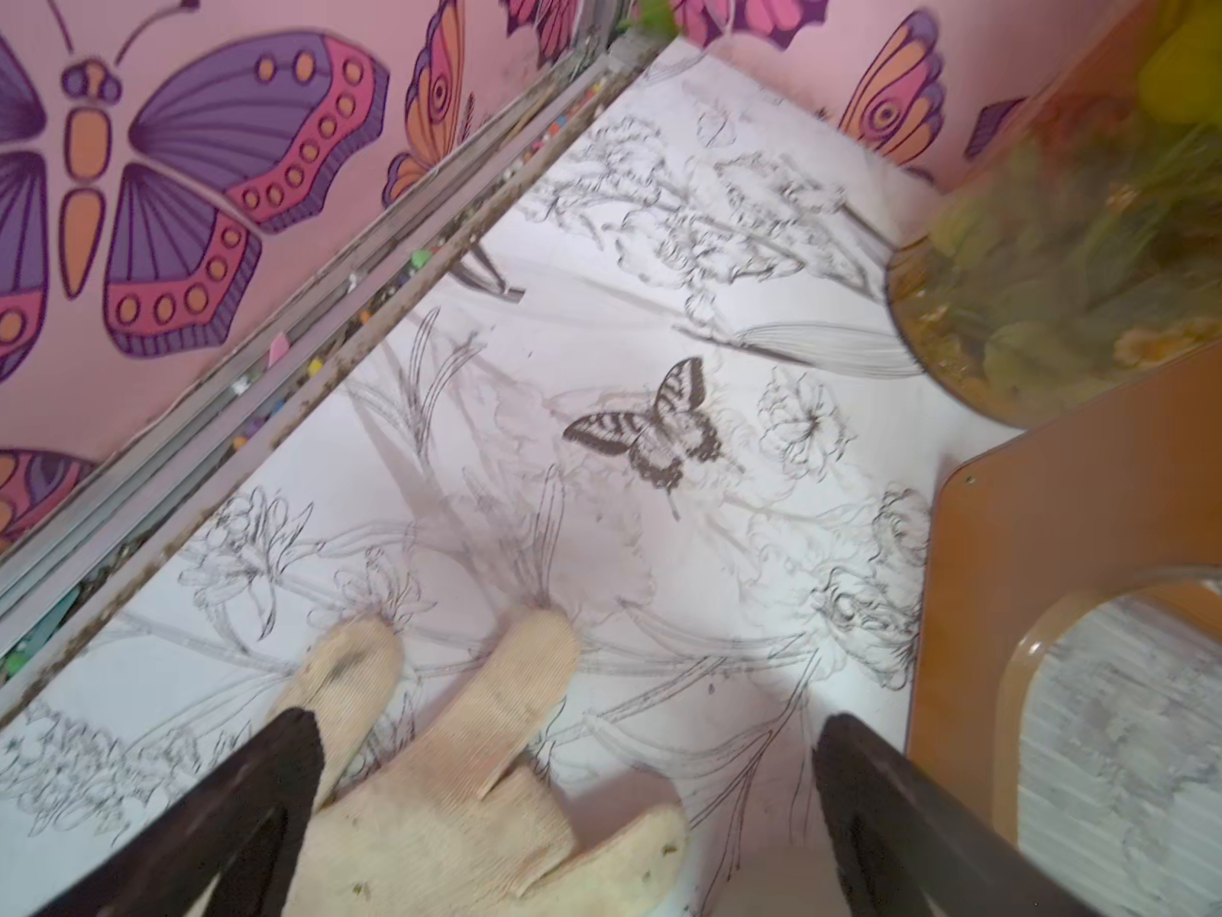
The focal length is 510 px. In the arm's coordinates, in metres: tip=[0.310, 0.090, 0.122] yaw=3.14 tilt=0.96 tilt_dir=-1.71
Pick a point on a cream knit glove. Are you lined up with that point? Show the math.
Cream knit glove: at (450, 793)
Spot straight below the gripper: (516, 735)
Offset right in the image ≈ -0.022 m
Offset up in the image ≈ -0.016 m
Image right, in the arm's axes = (cos(yaw), sin(yaw)) = (cos(3.14), sin(3.14)) = (-1.000, 0.002)
Image up, in the arm's axes = (-sin(yaw), cos(yaw)) = (-0.002, -1.000)
Move = offset right · image right + offset up · image up = -0.022 · (-1.000, 0.002) + (-0.016) · (-0.002, -1.000) = (0.022, 0.016) m
New position = tip + move = (0.310, 0.090) + (0.022, 0.016) = (0.332, 0.106) m
Length of the move = √(0.022² + 0.016²) = 0.027 m
Lined up (within 0.02 m)? 0.027 ≥ 0.02, so no
